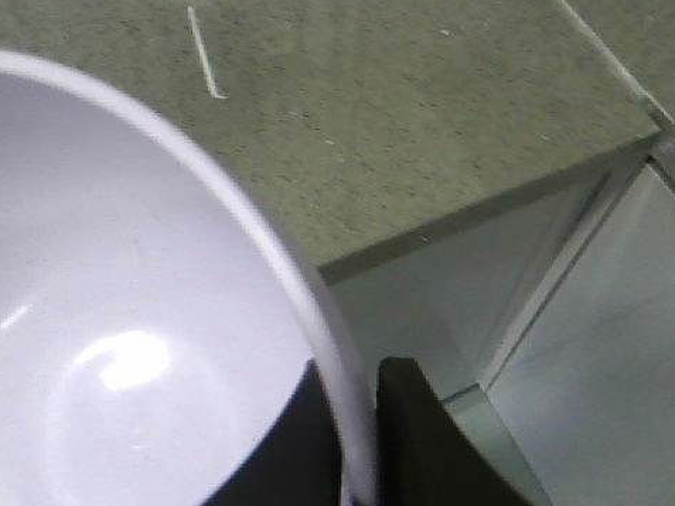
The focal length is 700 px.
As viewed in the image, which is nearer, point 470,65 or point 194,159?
point 194,159

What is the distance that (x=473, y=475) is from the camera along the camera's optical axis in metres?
0.08

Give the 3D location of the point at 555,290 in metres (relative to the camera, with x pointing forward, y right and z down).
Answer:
(0.770, 0.240, 0.041)

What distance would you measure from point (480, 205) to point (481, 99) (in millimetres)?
95

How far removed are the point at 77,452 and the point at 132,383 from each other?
0.02 metres

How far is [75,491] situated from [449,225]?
37.8 centimetres

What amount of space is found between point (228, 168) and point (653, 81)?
33.4cm

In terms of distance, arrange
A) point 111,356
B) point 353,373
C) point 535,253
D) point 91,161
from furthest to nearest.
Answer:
point 535,253 → point 111,356 → point 91,161 → point 353,373

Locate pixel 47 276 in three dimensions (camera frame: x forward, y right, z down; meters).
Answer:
(0.153, -0.061, 0.005)

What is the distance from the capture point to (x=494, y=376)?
1.02m

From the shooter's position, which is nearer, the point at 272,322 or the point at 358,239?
the point at 272,322

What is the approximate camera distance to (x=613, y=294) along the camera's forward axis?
2.214 ft

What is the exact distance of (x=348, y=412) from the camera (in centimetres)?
9.7

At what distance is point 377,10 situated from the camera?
0.58 m

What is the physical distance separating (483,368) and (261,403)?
87.0 cm

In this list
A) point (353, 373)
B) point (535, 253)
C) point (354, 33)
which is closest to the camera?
point (353, 373)

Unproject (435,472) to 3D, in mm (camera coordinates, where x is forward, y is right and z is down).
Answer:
(82, 11, 25)

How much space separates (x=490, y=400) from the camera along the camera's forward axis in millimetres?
1104

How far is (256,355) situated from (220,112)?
41.0 centimetres

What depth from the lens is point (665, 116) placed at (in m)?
0.52

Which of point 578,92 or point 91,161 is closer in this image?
point 91,161

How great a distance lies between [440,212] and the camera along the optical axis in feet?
1.58

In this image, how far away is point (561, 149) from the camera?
51.0 centimetres
